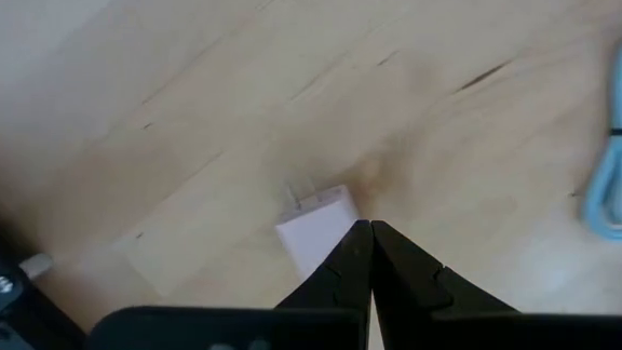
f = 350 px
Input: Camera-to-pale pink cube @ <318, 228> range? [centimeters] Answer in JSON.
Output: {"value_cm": 17.4}
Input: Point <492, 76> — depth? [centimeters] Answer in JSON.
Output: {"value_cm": 18.2}
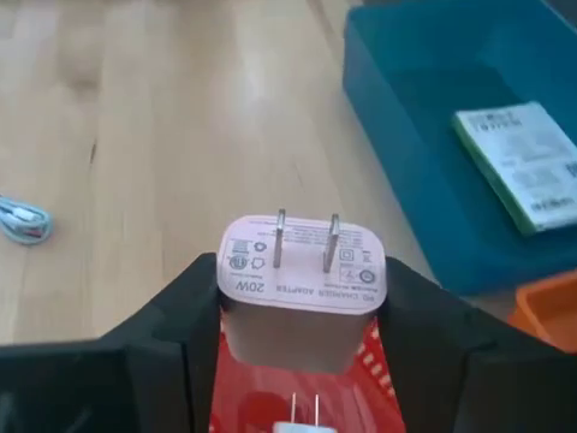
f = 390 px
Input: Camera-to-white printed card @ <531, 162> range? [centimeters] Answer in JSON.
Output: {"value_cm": 32.0}
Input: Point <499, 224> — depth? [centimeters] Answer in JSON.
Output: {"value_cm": 30.6}
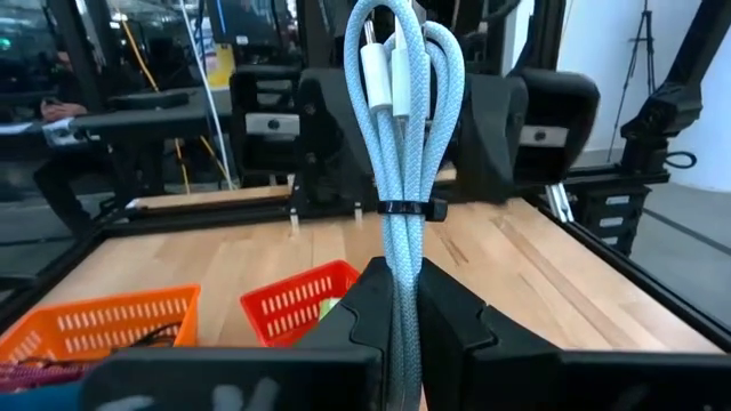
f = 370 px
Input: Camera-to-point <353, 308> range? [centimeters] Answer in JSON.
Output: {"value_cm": 7.1}
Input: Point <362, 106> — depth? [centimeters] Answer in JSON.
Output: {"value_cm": 9.7}
